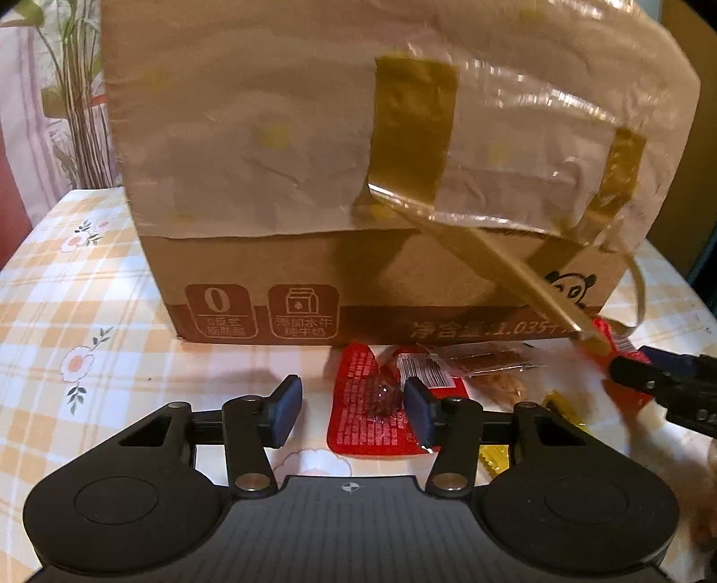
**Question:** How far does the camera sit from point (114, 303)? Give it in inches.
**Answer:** 8.1

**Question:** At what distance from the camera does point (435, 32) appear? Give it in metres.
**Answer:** 0.078

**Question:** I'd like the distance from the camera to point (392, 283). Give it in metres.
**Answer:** 0.159

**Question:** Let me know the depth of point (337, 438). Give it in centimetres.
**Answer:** 15.4

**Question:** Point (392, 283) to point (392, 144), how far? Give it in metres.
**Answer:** 0.070

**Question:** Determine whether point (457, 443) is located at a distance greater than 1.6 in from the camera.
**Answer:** yes

